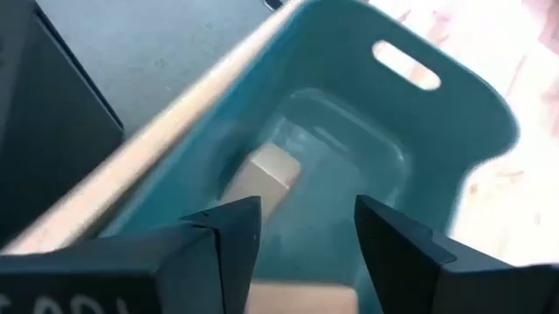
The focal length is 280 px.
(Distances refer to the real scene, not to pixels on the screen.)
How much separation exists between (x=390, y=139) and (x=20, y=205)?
1.881ft

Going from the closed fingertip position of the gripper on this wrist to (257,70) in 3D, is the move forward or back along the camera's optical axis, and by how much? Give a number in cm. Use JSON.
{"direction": "forward", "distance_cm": 2.7}

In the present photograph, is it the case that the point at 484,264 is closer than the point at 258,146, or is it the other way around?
the point at 484,264

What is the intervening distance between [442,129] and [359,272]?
0.369 feet

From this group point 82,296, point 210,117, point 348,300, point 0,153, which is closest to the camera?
point 82,296

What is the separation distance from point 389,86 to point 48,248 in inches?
9.02

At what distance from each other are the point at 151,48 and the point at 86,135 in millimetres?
582

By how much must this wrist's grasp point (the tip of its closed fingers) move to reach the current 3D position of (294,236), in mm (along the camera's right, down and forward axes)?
(-2, 32, 78)

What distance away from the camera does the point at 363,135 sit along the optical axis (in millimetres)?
223

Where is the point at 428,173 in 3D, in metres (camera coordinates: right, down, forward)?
(0.105, 0.010, 0.203)

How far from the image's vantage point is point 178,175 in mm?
114

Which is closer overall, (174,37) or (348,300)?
(348,300)

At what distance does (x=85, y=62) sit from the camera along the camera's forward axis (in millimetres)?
1040

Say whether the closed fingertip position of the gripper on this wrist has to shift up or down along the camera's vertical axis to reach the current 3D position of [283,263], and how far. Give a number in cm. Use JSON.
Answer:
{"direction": "down", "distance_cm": 4.7}

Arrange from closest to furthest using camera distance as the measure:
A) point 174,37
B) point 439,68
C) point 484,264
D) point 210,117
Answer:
point 484,264 < point 210,117 < point 439,68 < point 174,37

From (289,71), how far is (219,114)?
9.8cm

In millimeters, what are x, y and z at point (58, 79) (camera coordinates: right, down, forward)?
(-447, -161, 561)

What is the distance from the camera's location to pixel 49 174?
530 millimetres

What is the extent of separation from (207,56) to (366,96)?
3.551 ft

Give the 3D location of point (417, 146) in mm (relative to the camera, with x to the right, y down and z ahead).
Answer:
(102, -10, 213)

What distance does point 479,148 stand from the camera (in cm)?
17.4

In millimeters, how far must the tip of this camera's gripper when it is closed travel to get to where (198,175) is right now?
59

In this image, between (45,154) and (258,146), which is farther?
(45,154)

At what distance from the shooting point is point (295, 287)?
0.148 m

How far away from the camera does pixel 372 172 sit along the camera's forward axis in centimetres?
21.6

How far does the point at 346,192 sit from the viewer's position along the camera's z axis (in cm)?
20.6

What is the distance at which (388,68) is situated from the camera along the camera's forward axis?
191mm
